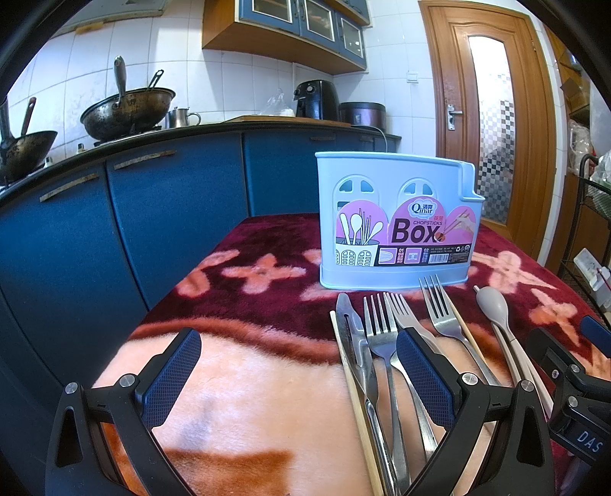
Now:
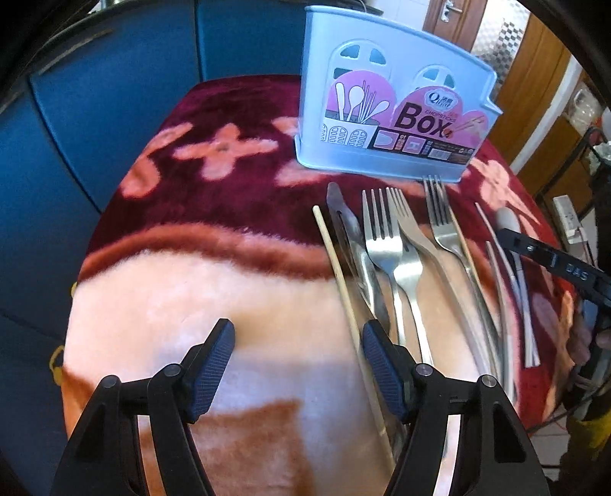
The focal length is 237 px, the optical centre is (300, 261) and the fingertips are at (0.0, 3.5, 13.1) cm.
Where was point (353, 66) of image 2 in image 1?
[350, 198]
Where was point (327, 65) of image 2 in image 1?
[331, 200]
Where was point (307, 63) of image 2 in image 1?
[320, 201]
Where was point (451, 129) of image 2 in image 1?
[441, 232]
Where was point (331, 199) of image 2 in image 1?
[340, 305]
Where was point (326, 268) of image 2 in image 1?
[331, 357]
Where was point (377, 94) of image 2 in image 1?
[372, 217]
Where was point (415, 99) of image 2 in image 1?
[401, 214]
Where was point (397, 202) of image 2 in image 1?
[396, 303]
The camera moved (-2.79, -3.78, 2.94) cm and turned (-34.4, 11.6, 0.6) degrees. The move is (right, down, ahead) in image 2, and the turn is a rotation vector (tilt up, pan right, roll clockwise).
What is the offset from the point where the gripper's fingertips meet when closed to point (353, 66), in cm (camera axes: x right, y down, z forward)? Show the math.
Same point in image 1: (350, 198)
Lens distortion: too large to triangulate
Depth by eye ≈ 11.5 cm
Right of the camera ≈ 3.5 cm
Down from the camera ≈ -13.0 cm
From the fingertips = (right, down, depth) - fingertips = (3.5, -13.0, 11.5) - (0.0, 3.5, 13.1) = (3.5, -16.5, -1.6) cm
Between the fingers? no
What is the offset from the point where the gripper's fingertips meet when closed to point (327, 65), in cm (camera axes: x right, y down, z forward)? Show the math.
Same point in image 1: (331, 200)
Lens distortion: too large to triangulate
Depth by eye ≈ 11.7 cm
Right of the camera ≈ 1.8 cm
Down from the camera ≈ -13.1 cm
From the fingertips = (right, down, depth) - fingertips = (1.8, -13.1, 11.7) - (0.0, 3.5, 13.1) = (1.8, -16.6, -1.4) cm
Between the fingers? no
